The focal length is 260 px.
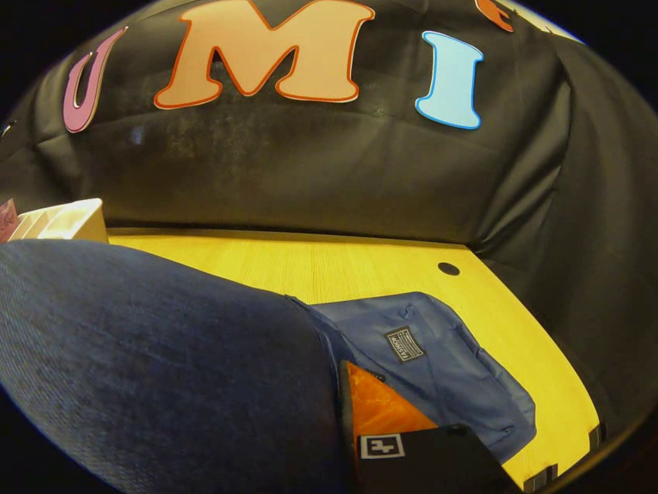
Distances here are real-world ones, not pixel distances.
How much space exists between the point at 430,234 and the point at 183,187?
58.3 cm

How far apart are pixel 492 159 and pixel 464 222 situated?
21.1 centimetres

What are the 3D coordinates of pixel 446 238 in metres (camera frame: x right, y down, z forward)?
(0.314, -0.030, 0.621)

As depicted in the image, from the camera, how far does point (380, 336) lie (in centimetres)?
27.0

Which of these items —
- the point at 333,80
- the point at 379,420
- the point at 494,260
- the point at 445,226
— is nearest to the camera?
the point at 379,420

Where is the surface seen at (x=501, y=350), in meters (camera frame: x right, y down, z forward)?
(0.279, 0.185, 0.300)

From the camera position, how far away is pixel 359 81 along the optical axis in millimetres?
358

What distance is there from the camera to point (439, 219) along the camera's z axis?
57.8 centimetres

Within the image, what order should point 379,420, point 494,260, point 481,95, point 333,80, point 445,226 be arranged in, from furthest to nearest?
point 494,260
point 445,226
point 481,95
point 333,80
point 379,420

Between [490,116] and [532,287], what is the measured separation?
608 millimetres

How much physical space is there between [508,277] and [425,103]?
644 mm

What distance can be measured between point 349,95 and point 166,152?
355mm

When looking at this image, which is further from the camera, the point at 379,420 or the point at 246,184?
the point at 246,184

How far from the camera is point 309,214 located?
1.673ft

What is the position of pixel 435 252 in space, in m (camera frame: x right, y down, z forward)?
(0.270, 0.013, 0.596)

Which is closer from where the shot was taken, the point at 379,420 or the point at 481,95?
the point at 379,420

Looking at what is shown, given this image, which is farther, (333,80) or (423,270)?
(423,270)

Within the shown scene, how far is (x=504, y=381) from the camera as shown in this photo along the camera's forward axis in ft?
0.598

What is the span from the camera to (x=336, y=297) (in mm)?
393

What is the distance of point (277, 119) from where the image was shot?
378 millimetres

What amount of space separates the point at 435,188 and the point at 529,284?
1.679 ft

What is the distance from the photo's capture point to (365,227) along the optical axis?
0.555 meters

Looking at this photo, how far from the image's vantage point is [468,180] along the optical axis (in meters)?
0.521
